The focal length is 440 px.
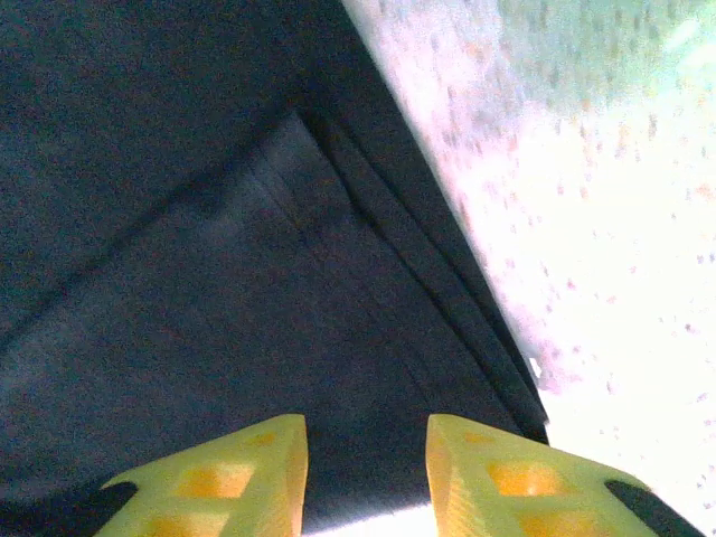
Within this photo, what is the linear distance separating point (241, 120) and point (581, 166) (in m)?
0.11

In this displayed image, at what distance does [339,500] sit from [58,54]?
0.21 m

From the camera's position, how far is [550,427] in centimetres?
16.6

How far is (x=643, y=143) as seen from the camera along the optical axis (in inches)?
5.08

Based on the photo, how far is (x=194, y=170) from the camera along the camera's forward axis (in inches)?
6.39

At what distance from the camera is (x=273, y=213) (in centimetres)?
15.9

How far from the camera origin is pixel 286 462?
71 mm

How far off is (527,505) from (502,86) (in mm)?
117

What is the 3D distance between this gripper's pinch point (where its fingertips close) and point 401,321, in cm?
7.3

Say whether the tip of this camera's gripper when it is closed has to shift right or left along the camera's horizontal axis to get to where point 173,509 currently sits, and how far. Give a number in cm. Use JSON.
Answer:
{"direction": "left", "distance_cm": 2.6}

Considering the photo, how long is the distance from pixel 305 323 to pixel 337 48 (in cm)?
9.8

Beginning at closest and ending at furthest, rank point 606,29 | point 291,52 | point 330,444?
point 606,29 → point 291,52 → point 330,444

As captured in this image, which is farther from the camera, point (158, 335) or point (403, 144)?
point (158, 335)

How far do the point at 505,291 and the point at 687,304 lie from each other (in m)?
0.06

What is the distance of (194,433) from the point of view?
0.663 feet

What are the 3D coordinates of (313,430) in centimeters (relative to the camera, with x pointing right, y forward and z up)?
(-2.0, 18.6, -6.7)

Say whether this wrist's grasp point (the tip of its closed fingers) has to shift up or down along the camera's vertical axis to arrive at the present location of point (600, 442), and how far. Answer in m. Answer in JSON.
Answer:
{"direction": "down", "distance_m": 0.029}

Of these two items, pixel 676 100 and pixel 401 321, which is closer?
pixel 676 100

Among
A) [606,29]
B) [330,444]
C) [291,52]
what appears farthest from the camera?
[330,444]

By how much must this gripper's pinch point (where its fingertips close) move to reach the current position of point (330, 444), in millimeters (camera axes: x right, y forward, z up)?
(-14, 94, -39)

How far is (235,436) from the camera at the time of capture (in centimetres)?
7.9

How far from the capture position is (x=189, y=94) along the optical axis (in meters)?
0.15

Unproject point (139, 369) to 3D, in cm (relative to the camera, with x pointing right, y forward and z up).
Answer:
(-10.0, 19.8, -4.4)

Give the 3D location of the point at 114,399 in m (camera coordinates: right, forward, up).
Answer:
(-0.117, 0.207, -0.061)

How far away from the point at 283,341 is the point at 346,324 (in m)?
0.03

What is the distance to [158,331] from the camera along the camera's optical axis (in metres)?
0.19
